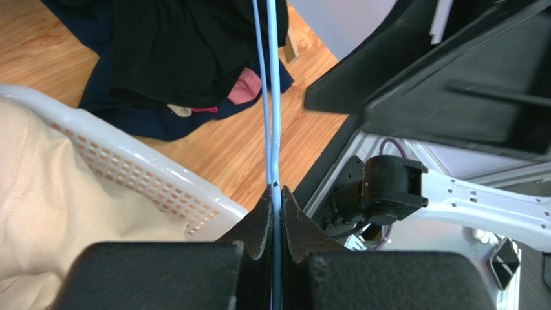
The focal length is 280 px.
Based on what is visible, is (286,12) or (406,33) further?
(286,12)

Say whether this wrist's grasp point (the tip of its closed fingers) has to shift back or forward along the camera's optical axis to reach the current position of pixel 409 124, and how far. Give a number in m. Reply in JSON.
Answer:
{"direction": "back", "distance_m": 0.040}

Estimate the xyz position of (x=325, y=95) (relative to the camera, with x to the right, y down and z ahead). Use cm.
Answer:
(2.5, -3.4, 15.3)

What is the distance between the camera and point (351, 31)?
57.3 cm

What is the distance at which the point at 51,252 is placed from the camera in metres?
0.214

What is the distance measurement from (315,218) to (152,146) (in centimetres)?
26.1

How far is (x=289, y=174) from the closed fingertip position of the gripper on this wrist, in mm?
305

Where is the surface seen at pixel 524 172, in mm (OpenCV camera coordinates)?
(505, 31, 571)

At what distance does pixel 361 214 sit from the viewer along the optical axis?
42.6 cm

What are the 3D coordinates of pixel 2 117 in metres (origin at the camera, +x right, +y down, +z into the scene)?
(-0.195, -0.028, 0.194)

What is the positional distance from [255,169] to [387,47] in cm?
29.6

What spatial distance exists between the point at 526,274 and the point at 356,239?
2903 millimetres

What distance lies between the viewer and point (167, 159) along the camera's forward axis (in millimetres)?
255

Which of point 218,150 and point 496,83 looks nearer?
point 496,83

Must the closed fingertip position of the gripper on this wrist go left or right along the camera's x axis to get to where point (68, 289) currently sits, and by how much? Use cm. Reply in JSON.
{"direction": "left", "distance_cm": 2.2}

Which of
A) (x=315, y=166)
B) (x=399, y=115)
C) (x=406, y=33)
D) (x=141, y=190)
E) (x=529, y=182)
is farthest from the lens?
(x=529, y=182)

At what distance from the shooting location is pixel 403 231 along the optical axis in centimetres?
54.2

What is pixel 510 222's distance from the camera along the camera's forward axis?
1.120 ft

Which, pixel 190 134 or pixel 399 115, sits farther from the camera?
pixel 190 134

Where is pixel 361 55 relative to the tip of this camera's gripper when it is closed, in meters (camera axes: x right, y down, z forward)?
(0.046, -0.074, 0.003)

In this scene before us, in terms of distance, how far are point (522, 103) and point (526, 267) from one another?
3.241 m

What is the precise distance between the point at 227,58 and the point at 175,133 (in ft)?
0.426

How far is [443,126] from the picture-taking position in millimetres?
114

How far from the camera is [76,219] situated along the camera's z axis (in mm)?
211

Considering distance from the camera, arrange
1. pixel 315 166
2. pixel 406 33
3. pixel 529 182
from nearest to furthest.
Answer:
pixel 406 33
pixel 315 166
pixel 529 182

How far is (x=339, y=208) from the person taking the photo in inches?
17.84

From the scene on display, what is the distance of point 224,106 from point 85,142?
0.210 m
